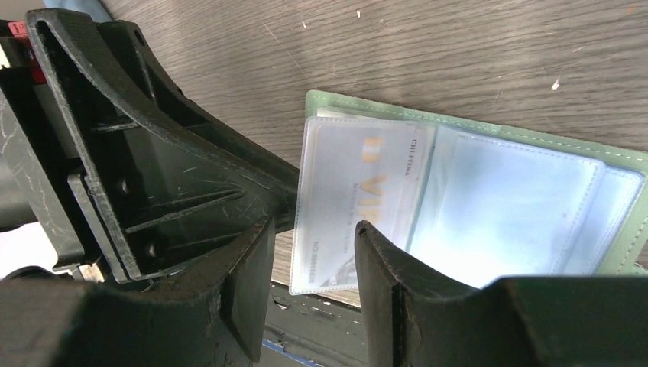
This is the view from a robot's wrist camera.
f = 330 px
Check the distance from my fingertips to the card seen at x=348, y=192.
a: 0.012 meters
b: 0.023 meters

b

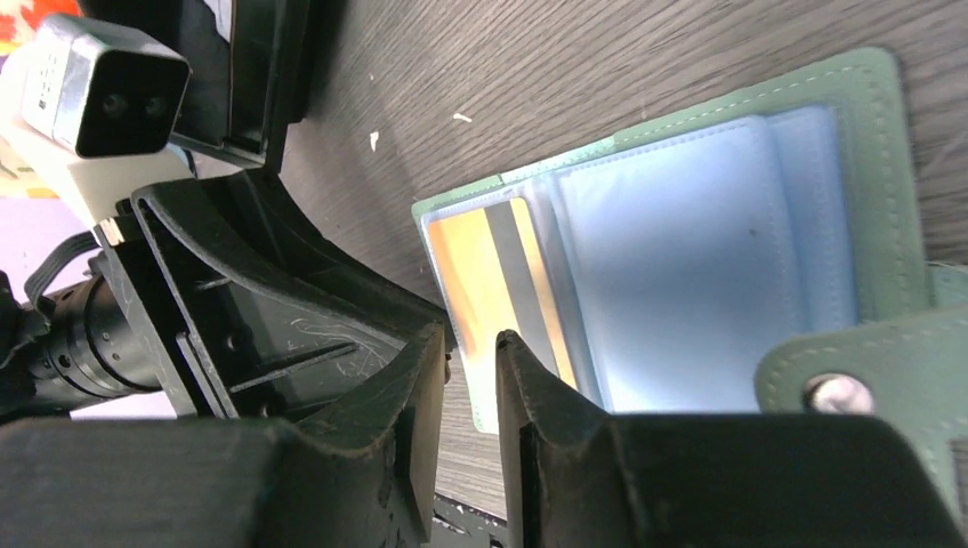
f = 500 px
Check the distance from my fingertips to the orange card seen at x=474, y=275.
a: 0.080 meters
b: 0.040 meters
c: 0.160 meters

b

